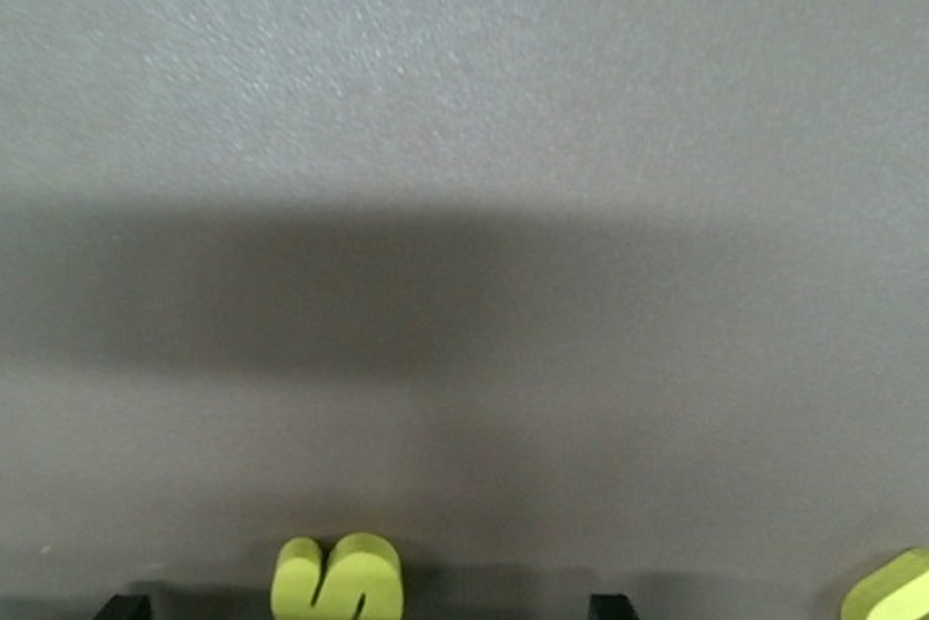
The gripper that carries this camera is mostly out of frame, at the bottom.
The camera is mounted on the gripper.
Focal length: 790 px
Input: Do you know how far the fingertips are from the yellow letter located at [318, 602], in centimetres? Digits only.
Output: 2.3
